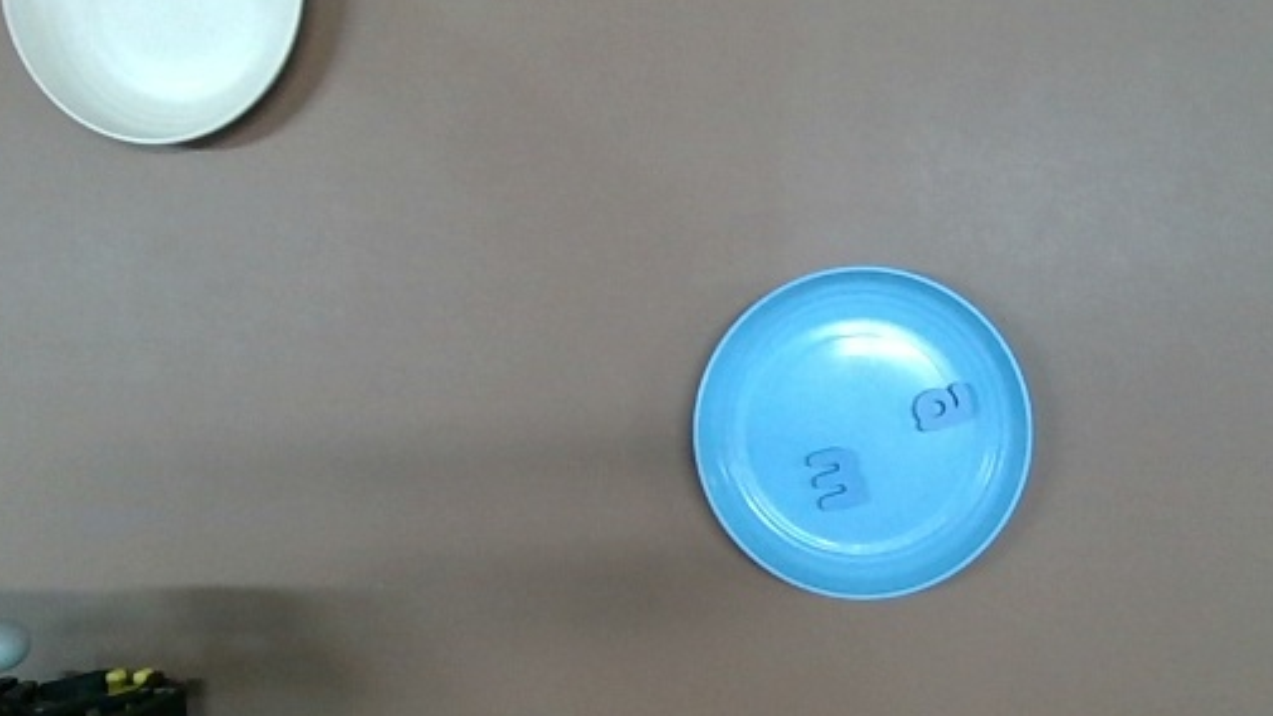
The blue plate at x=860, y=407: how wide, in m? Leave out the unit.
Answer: 0.20
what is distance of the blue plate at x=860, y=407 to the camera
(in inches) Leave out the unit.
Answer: 23
